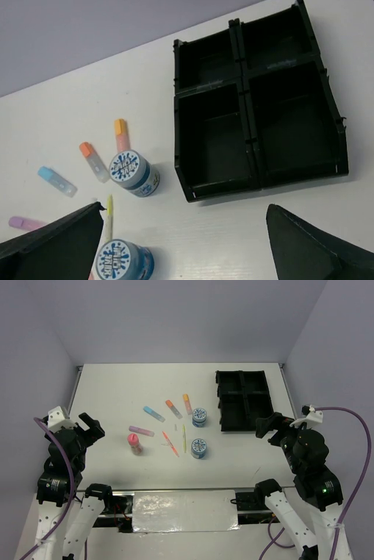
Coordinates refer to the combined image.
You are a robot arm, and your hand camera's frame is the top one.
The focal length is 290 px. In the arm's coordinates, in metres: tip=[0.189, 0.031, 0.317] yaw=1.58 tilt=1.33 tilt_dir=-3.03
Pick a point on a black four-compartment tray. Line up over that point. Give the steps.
Black four-compartment tray: at (225, 189)
Where the gripper would land: (271, 275)
Offset right in the image ≈ -0.053 m
Offset up in the image ≈ 0.123 m
Image right, in the arm's axes = (cos(yaw), sin(yaw)) = (cos(1.58), sin(1.58)) = (-0.009, 1.000)
Image up, in the arm's axes = (-sin(yaw), cos(yaw)) = (-1.000, -0.009)
Move = offset right * image right + offset up * image up = -0.053 * (-0.009, 1.000) + 0.123 * (-1.000, -0.009) = (-0.123, -0.054) m
Target = tip + move = (0.189, 0.031) + (-0.123, -0.054) = (0.066, -0.023) m
Distance to move = sqrt((-0.123)^2 + (-0.054)^2) = 0.134 m
Lined up before moving (within 0.02 m)? 0.134 >= 0.02, so no
